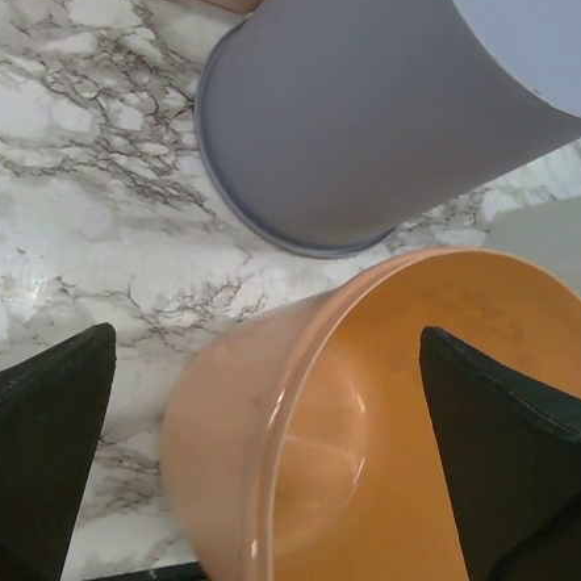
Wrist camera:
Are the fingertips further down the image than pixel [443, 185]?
Yes.
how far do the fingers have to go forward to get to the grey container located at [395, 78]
The grey container located at [395, 78] is 17.1 centimetres ahead.
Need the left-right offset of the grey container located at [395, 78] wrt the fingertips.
Approximately 6.3 centimetres right.
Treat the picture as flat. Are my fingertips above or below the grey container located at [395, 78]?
The fingertips appear below the grey container located at [395, 78] in the picture.
